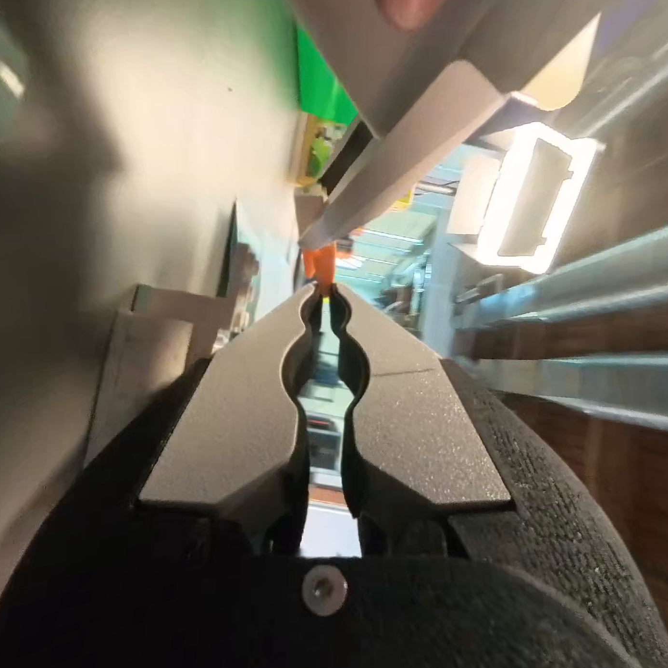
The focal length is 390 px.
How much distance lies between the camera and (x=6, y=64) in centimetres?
4.3

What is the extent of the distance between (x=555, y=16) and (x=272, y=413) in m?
0.090

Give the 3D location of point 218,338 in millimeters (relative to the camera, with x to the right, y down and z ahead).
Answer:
(-34, 1, 113)

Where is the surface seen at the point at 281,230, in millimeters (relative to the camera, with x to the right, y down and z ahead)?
(-51, -100, 369)

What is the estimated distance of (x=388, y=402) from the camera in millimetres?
84

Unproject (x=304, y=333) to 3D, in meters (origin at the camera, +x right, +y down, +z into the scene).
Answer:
(-0.008, 0.000, 0.105)

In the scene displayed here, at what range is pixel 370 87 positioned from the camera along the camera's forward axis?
7.9 cm

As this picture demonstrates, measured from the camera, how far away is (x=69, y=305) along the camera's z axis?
7.1cm

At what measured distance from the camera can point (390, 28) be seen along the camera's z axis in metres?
0.074

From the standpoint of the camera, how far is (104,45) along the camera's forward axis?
0.068 m

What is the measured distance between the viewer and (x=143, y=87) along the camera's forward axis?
83 mm

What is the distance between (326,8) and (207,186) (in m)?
0.076

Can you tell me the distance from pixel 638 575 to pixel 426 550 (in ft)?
0.099

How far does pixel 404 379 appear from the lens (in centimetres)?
9.0

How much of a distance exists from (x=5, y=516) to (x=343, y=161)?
0.413ft

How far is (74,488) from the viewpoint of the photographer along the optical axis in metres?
0.067
